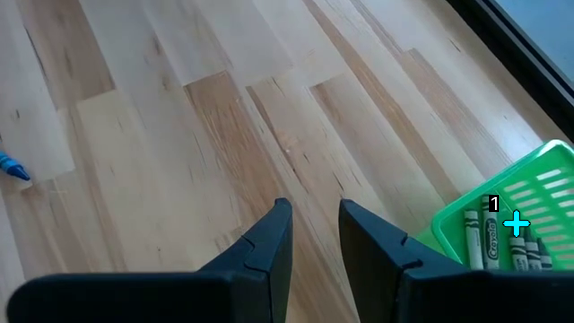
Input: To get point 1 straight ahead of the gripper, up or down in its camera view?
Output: down
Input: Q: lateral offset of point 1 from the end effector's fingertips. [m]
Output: right 0.156 m
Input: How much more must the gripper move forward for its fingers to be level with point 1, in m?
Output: 0.090 m
